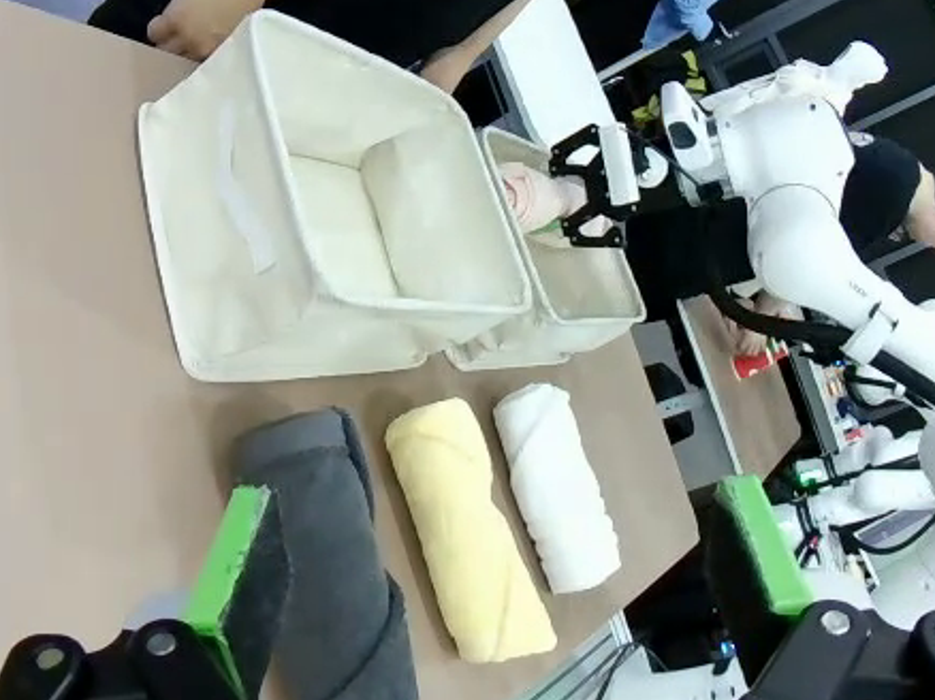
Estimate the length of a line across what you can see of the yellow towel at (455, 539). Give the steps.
Real size ≈ 6.8 cm
Endpoints: (423, 551), (504, 522)
Size in the image = sqrt((504 - 423)^2 + (551 - 522)^2) = 86 px
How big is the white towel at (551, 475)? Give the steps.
Real size ≈ 21.3 cm
Endpoints: (522, 390), (590, 588)
Size in the image = sqrt((590 - 522)^2 + (588 - 390)^2) = 209 px
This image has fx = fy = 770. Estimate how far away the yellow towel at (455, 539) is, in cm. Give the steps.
Distance = focal length * real size / size in the image = 770 * 6.8 / 86 = 60.9 cm
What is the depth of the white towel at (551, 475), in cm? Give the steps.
Distance = focal length * real size / size in the image = 770 * 21.3 / 209 = 78.5 cm
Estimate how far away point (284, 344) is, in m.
0.489
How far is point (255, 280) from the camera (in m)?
0.473
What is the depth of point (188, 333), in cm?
48.9
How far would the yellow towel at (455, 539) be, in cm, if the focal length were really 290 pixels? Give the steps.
Distance = focal length * real size / size in the image = 290 * 6.8 / 86 = 22.9 cm
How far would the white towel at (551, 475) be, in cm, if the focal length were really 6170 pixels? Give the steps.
Distance = focal length * real size / size in the image = 6170 * 21.3 / 209 = 628.8 cm
